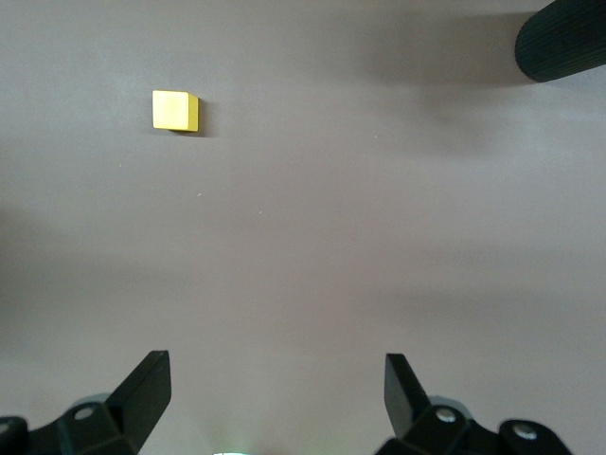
Query: Say how far the tool tip is from the small bright yellow cube at pixel 175,108.
Result: ~43.9 cm.
